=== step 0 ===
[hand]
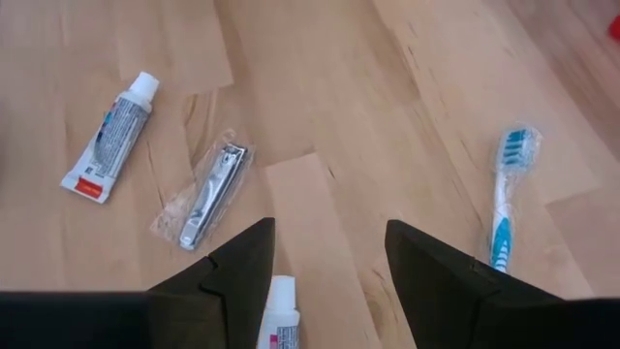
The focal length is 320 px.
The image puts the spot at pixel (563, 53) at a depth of 25.7cm.
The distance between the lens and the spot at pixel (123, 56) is 27.0cm.
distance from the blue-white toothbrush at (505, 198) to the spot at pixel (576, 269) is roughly 6.1cm
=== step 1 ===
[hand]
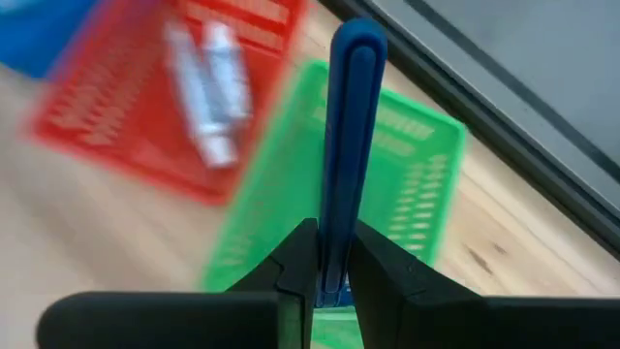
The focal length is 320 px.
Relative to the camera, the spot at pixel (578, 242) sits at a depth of 25.2cm.
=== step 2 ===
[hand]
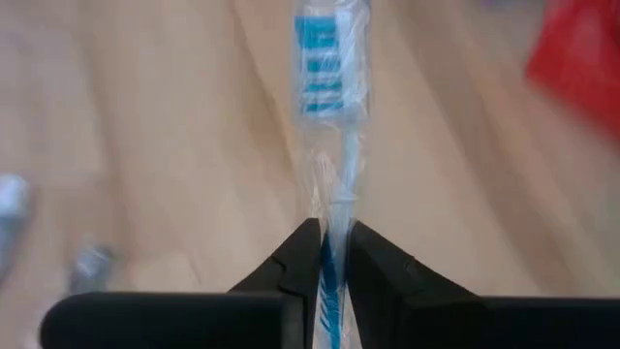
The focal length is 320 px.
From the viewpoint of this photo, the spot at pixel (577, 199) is 19.5cm away.
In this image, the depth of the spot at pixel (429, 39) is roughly 23.1cm.
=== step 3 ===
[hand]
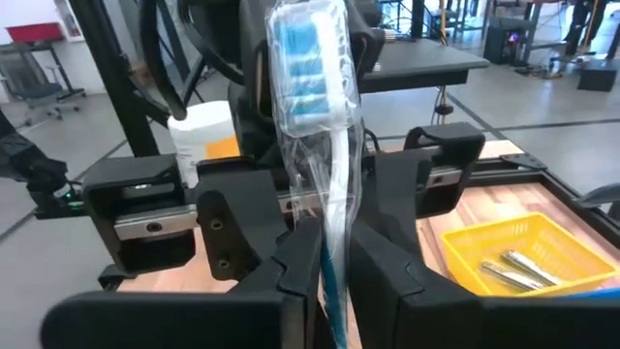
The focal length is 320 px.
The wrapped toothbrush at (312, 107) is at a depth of 10.0cm.
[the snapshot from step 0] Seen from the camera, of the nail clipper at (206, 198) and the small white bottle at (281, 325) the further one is the nail clipper.
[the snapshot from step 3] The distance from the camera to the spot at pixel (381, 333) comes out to 7.0cm.
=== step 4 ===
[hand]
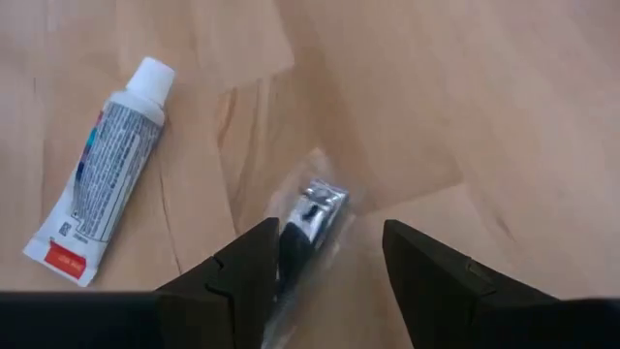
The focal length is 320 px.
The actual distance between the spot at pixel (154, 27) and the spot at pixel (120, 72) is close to 3.2cm.
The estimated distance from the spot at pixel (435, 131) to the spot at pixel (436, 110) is 1.0cm.
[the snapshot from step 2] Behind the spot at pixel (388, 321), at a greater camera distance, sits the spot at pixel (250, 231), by 15.3cm.
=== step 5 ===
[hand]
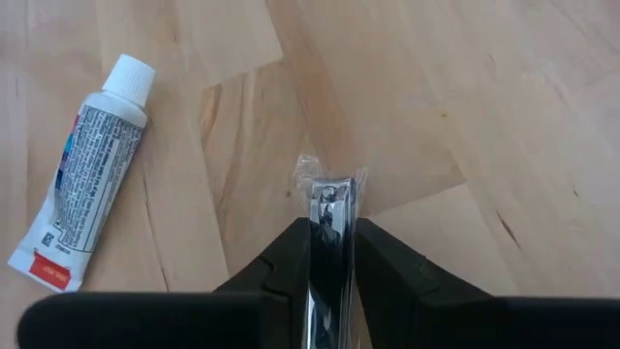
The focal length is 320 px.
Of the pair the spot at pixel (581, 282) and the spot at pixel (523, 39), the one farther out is the spot at pixel (523, 39).
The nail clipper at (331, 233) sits 10.5cm from the camera.
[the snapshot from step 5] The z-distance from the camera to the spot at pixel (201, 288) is 12.0cm.
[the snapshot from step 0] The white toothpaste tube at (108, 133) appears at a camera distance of 22.8cm.
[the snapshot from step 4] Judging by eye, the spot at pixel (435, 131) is 12.8cm from the camera.
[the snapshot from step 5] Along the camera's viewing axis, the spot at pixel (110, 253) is 13.2cm out.
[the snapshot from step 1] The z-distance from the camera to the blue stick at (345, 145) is 6.9cm.
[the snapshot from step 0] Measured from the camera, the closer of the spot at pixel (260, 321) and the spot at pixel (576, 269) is the spot at pixel (260, 321).
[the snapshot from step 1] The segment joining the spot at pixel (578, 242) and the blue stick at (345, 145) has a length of 28.6cm.
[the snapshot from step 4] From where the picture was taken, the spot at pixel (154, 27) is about 17.7cm away.
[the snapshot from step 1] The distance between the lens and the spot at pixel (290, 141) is 23.0cm.
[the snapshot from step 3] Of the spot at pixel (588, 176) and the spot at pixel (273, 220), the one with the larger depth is the spot at pixel (588, 176).
